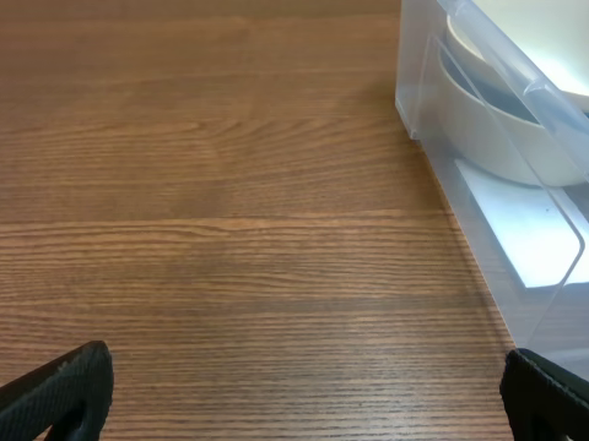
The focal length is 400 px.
Which is further into the scene, the point at (486, 124) or the point at (88, 125)?
Options: the point at (486, 124) | the point at (88, 125)
the point at (88, 125)
How much distance separates the camera from the point at (79, 240)?
Options: 17.9in | 11.1in
11.1in
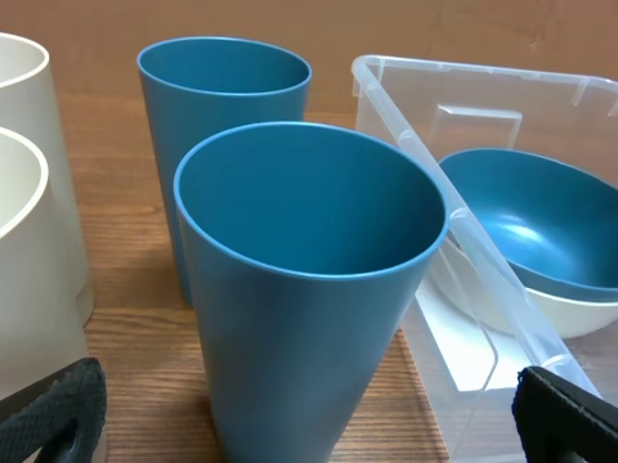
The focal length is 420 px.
Which is further into the scene, the point at (34, 273) or the point at (157, 152)?
Options: the point at (34, 273) | the point at (157, 152)
the point at (157, 152)
How much distance separates the camera from the blue cup at (312, 259)?
Options: 11.8in | 8.3in
8.3in
